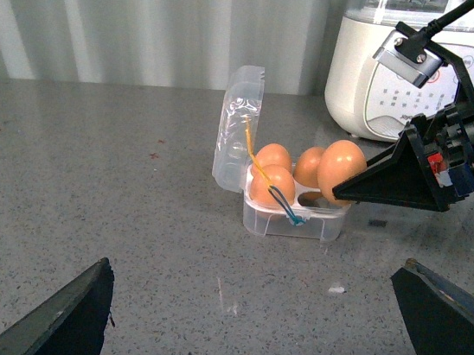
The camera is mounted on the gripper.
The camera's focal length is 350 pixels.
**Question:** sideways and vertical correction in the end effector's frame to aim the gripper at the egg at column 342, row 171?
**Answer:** Move the gripper 9.2 cm right and 5.6 cm down.

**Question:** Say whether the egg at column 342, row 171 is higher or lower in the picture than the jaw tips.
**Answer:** In the picture, the egg at column 342, row 171 appears higher than the jaw tips.

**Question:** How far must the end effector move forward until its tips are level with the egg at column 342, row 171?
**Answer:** Roughly 18.6 cm ahead of the tips.

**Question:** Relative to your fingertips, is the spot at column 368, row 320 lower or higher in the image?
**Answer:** The spot at column 368, row 320 is lower in the image.

